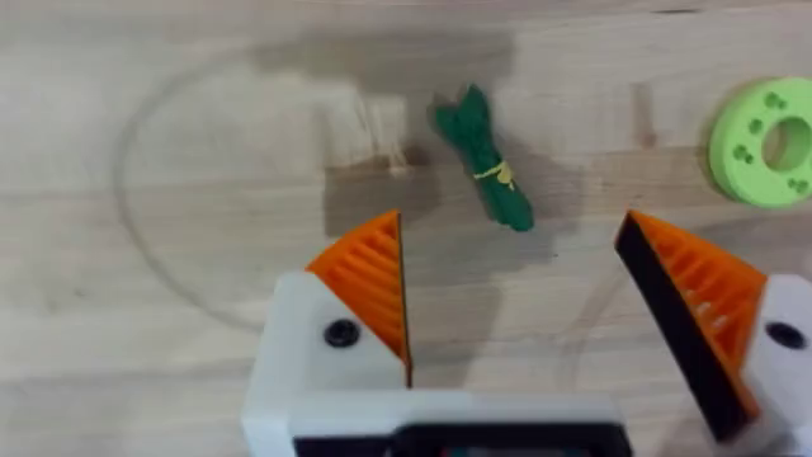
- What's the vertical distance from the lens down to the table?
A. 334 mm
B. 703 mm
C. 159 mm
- A
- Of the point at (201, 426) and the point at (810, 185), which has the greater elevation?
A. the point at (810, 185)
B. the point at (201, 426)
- A
